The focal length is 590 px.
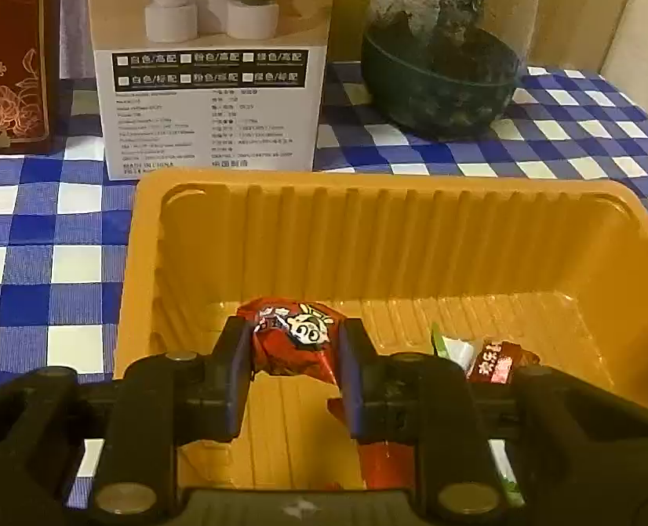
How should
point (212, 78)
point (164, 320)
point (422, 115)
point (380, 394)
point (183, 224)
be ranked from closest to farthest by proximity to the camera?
1. point (380, 394)
2. point (164, 320)
3. point (183, 224)
4. point (212, 78)
5. point (422, 115)

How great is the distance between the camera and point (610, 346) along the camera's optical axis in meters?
0.304

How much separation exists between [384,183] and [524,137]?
0.240 meters

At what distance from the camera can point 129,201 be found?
1.121 ft

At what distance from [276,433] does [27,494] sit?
200mm

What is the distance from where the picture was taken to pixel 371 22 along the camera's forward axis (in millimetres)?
404

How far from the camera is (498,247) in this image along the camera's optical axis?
31.2 centimetres

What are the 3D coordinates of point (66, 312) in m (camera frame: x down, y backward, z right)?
(0.028, -0.276, -0.129)

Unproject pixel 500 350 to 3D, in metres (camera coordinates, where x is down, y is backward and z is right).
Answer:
(0.045, -0.281, 0.087)

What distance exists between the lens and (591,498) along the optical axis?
0.199ft

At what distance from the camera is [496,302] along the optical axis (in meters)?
0.328

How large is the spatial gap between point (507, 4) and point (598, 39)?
0.304 meters

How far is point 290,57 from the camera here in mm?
317

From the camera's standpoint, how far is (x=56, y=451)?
0.256 ft

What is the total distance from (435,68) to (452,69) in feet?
0.038

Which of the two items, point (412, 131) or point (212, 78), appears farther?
point (412, 131)

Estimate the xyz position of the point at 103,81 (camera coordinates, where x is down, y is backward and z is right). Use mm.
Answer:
(-101, -303, -125)

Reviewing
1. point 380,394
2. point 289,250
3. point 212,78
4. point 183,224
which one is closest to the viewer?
point 380,394

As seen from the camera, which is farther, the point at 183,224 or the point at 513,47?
the point at 513,47

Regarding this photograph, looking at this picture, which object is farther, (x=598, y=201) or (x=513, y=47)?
(x=513, y=47)

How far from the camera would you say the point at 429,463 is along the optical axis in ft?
0.238

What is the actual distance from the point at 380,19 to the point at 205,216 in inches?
8.55

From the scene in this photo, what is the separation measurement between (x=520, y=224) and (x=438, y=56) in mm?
142
